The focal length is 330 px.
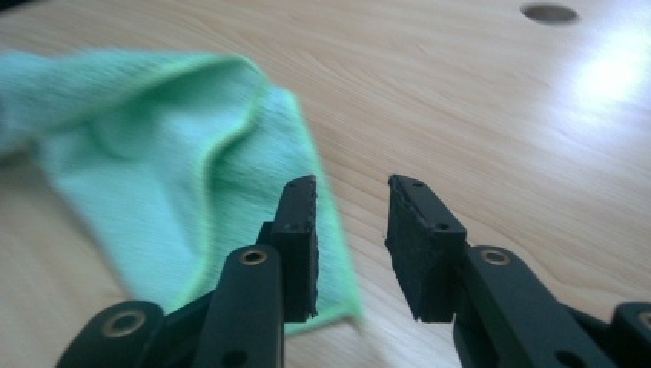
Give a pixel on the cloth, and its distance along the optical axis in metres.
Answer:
[177,154], 0.169 metres

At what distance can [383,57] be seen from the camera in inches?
11.40

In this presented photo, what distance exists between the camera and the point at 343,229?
17.7 centimetres

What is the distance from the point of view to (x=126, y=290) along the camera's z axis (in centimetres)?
16.1

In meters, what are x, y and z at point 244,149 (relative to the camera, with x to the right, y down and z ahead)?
(-0.042, -0.018, 0.175)

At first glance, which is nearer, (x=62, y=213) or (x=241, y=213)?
(x=241, y=213)

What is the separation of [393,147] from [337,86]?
8.1 centimetres

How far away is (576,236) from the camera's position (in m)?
0.167

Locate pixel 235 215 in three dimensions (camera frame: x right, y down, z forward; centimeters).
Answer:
(-4.6, 1.6, 17.0)

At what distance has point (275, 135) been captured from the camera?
177 millimetres

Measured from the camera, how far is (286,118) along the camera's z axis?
7.04 inches

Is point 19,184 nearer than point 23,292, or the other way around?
point 23,292

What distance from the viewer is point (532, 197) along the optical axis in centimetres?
18.4

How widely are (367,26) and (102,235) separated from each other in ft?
0.943

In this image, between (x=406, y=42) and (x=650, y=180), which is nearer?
(x=650, y=180)

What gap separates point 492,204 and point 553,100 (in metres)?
0.117

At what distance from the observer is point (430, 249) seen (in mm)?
75

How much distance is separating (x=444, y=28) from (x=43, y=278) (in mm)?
358
